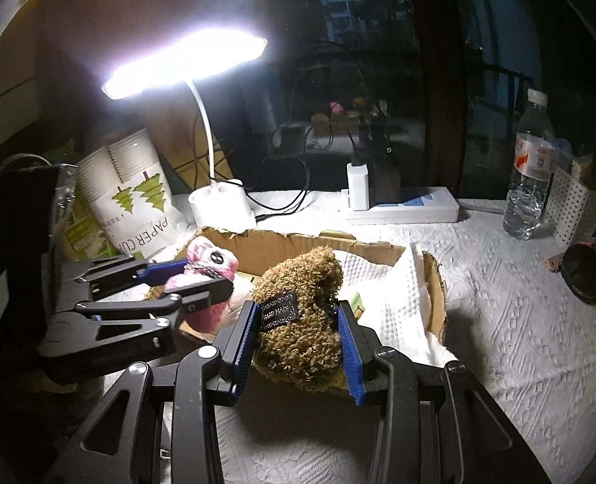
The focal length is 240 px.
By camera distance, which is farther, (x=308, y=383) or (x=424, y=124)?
(x=424, y=124)

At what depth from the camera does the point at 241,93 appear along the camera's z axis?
36.9cm

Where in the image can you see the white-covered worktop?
[514, 339]

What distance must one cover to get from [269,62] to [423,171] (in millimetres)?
350

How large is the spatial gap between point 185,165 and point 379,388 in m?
0.51

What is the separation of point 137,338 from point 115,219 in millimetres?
308

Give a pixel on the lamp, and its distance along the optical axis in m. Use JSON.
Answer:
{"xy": [181, 61], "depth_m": 0.151}

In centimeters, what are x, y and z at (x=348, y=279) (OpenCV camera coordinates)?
(4.6, 3.4, 21.6)

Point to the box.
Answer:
[338,245]

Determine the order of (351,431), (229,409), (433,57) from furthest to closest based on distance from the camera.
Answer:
(433,57) → (229,409) → (351,431)

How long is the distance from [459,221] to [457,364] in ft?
1.08

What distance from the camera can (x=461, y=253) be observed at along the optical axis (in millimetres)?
266

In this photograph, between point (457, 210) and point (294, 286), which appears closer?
point (294, 286)

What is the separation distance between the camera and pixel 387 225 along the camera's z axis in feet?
1.10

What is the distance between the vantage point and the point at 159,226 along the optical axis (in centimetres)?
35.0

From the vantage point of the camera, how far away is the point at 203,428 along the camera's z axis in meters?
0.04

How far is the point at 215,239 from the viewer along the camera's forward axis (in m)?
0.28

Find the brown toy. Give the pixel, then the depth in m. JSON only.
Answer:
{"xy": [303, 320], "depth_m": 0.104}

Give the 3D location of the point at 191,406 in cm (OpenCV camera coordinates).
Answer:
(-2.9, 4.5, 5.1)

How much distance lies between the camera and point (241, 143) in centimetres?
43.0

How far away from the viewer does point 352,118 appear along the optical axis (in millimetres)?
376
